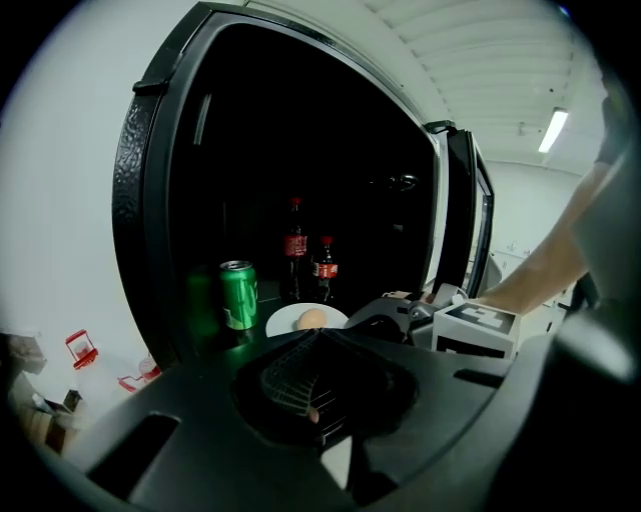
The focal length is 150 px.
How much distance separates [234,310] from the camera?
0.223 metres

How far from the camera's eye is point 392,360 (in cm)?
6.4

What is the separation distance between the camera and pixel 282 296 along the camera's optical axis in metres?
0.350

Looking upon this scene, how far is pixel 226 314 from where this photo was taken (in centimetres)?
22.5

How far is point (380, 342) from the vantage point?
3.05 inches

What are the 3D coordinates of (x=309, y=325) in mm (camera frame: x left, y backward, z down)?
(15, -238, 115)

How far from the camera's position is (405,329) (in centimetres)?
13.8

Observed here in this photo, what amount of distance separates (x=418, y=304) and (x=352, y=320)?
92 mm

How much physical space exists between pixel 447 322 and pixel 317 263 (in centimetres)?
27.8

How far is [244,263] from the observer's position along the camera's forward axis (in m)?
0.238

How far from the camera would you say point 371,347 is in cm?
7.3

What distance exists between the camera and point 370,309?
17.5 cm

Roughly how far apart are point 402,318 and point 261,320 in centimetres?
24.6

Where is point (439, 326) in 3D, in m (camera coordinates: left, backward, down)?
(-0.091, -0.091, 0.053)

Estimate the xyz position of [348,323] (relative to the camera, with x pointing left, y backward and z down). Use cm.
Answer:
(-4.1, -20.1, 9.5)
